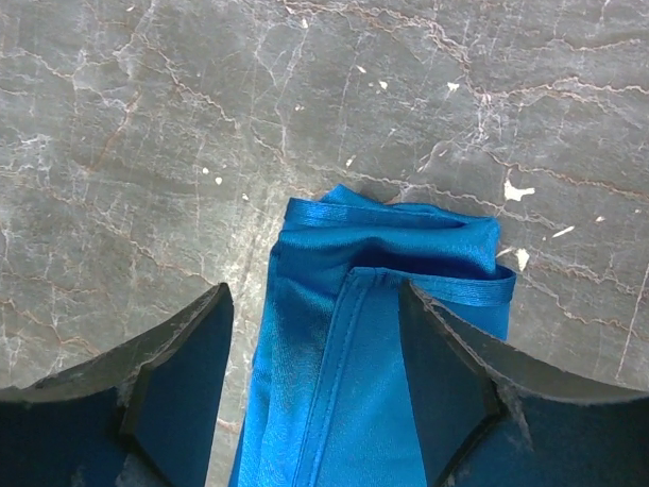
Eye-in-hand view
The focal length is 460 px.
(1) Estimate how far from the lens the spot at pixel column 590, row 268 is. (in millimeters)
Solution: 169mm
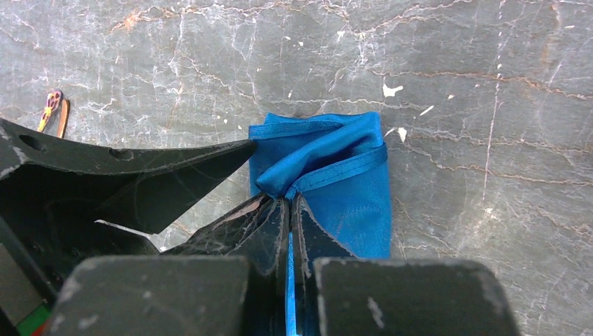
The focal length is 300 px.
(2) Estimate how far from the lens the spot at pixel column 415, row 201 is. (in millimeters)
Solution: 170mm
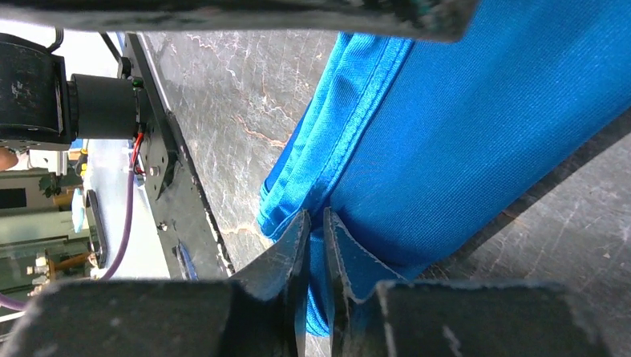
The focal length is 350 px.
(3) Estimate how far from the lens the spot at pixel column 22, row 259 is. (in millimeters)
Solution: 4587mm
